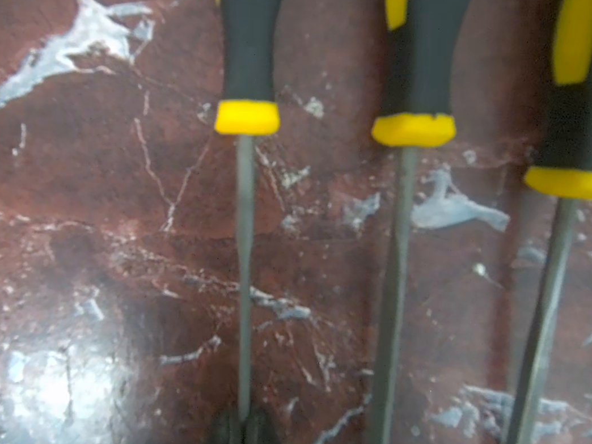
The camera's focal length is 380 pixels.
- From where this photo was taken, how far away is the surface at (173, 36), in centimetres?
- about 8.3 centimetres
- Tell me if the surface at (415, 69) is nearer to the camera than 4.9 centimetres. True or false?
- false
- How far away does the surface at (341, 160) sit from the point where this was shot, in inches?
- about 3.7 inches
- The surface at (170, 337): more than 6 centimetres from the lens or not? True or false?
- true
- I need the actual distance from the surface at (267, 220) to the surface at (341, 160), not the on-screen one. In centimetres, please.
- about 2.2 centimetres
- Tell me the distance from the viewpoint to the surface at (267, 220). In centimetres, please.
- about 9.3 centimetres
